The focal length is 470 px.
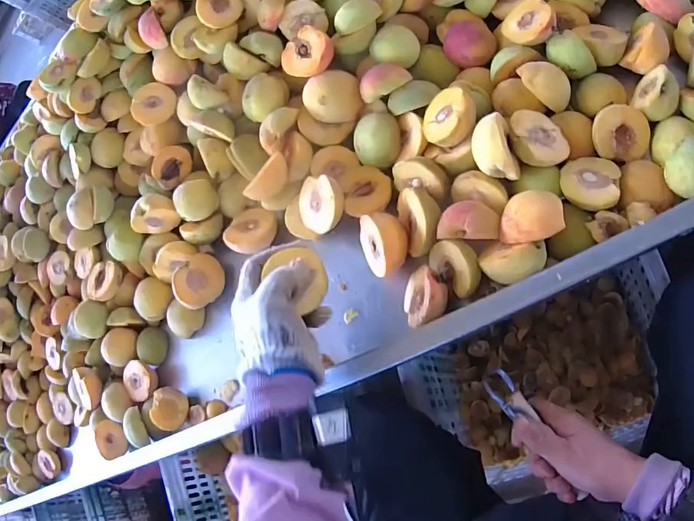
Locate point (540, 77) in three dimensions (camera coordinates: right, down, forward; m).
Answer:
(0.182, -0.181, 0.402)

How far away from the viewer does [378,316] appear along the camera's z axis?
47.5 cm

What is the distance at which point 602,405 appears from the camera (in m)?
0.613

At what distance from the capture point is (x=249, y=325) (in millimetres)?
377

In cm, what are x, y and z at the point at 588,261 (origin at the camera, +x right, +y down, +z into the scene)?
(19.4, -0.4, 34.4)

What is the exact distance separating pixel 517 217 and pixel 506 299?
70 mm

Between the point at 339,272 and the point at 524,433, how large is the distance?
261mm

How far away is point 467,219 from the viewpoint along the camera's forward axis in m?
0.399

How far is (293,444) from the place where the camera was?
1.098 feet

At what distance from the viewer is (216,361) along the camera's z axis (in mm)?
568

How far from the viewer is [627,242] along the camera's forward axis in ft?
1.100

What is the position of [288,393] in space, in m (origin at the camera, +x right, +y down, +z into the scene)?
(-0.046, 0.102, 0.353)

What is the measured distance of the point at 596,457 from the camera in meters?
0.301

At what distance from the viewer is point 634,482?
27.9 centimetres
